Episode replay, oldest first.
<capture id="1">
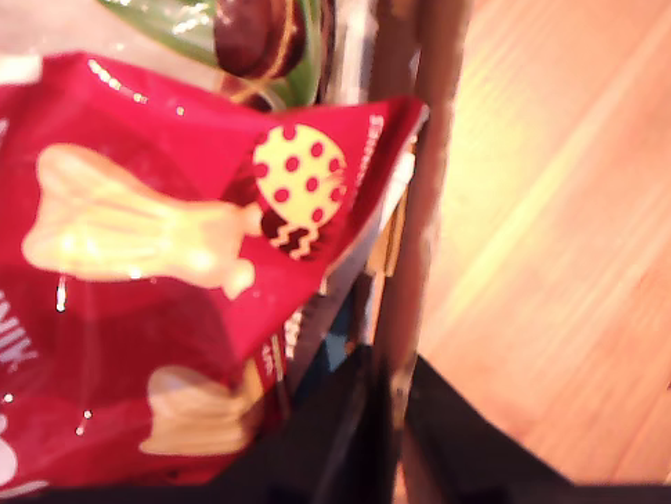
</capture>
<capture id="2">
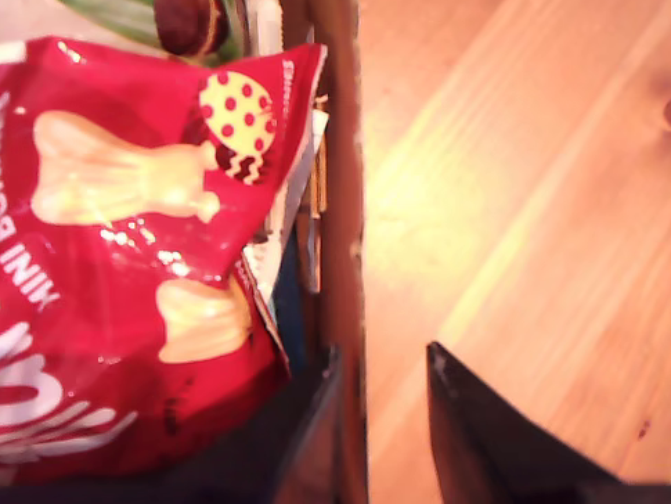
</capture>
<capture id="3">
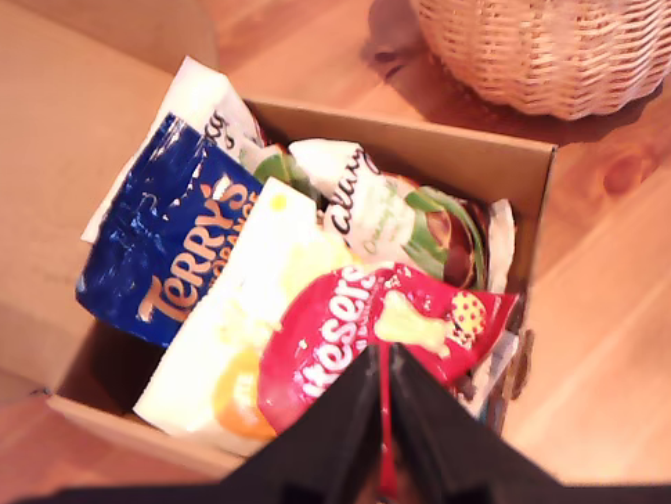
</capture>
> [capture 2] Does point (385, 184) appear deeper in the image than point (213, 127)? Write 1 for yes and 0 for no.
1
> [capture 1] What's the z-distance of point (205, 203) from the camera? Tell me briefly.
I'd say 119 mm.
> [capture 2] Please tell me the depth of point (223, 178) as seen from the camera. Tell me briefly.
Depth: 129 mm.
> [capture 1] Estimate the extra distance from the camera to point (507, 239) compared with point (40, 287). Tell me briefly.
Approximately 60 mm.
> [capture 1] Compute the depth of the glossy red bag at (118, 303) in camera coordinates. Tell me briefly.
Looks like 120 mm.
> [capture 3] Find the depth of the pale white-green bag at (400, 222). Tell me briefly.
Around 316 mm.
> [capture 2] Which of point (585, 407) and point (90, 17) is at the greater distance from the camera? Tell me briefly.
Point (585, 407) lies farther out.
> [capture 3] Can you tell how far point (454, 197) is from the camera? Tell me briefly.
Close to 350 mm.
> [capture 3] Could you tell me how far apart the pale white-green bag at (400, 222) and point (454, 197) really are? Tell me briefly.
The distance is about 51 mm.
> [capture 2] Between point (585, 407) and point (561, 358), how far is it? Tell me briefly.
approx 18 mm
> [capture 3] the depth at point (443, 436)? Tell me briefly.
About 91 mm from the camera.
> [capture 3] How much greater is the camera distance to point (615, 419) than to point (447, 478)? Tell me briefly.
About 234 mm further away.
